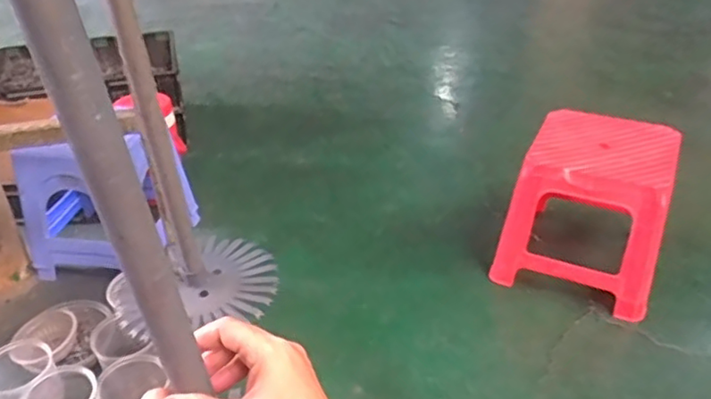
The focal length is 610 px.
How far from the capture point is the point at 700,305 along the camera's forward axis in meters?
1.210

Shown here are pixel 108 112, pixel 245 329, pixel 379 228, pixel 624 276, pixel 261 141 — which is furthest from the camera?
pixel 261 141

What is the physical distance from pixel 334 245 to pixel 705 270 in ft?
2.531

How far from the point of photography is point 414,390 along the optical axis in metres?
0.988

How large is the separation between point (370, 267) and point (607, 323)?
0.459 metres

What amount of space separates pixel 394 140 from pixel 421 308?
68.5cm

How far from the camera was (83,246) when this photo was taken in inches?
44.48

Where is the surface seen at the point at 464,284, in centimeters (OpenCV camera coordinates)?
(21.6, 17.2, 122.1)

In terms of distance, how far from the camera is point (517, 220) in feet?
3.745

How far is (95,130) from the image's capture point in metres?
0.271

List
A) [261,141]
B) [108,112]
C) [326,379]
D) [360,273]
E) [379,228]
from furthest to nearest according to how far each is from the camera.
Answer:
[261,141], [379,228], [360,273], [326,379], [108,112]

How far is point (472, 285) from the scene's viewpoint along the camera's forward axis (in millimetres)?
1220

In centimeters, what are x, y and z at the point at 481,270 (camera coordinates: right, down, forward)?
(25.8, 14.8, 125.2)

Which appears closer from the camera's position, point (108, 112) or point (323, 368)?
point (108, 112)

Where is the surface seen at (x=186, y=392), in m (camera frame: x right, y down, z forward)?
(-0.105, 0.119, 0.361)

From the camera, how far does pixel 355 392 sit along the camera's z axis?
98.1cm

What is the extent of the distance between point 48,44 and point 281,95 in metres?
1.793

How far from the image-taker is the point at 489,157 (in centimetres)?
169.0

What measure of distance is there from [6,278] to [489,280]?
0.970 metres

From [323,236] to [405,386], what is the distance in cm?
42.7

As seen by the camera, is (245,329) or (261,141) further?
(261,141)

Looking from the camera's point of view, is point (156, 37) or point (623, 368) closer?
point (623, 368)

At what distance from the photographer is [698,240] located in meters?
1.439
